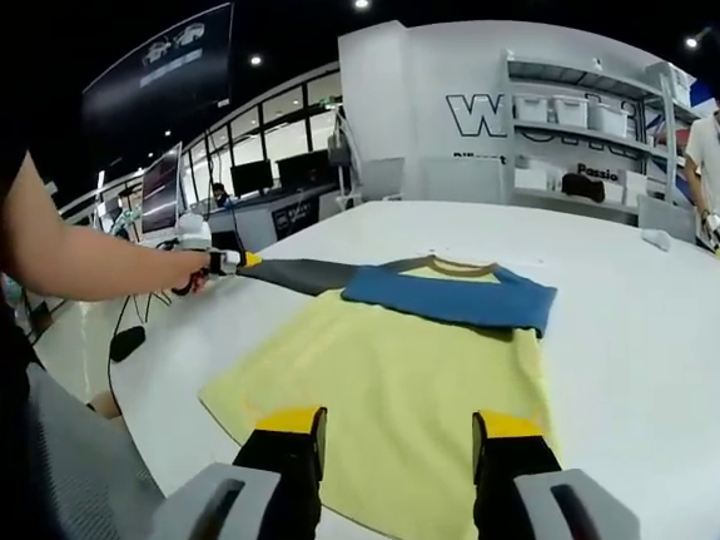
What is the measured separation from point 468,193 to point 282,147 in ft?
11.796

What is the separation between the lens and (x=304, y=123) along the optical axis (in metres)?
3.519

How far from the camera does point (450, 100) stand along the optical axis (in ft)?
7.045

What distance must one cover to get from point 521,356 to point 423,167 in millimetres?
1292

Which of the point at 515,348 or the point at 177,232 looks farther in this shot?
the point at 177,232

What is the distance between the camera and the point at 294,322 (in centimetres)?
35.8

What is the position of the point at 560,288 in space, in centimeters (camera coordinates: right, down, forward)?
(31.8, 2.4, 33.5)

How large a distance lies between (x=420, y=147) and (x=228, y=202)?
2.109 m

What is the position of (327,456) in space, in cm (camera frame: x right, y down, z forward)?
(-3.0, 14.6, 17.1)

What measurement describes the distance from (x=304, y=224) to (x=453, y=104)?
1.900 m

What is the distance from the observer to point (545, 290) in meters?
0.322

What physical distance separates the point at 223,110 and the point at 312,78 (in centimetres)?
207.6

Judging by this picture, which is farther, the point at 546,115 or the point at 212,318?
the point at 546,115

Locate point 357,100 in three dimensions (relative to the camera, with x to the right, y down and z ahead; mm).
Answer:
(-70, -1758, 2345)

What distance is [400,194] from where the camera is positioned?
2225 mm

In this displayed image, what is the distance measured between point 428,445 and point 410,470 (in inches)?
1.05

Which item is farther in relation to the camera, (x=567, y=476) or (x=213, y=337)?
(x=213, y=337)

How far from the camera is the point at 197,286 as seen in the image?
438 mm

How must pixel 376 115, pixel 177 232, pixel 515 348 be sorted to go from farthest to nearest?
pixel 376 115
pixel 177 232
pixel 515 348

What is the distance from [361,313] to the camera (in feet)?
1.168

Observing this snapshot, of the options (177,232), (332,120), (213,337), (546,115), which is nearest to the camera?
(213,337)

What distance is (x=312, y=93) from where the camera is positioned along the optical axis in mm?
3268

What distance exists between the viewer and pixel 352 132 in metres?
2.455
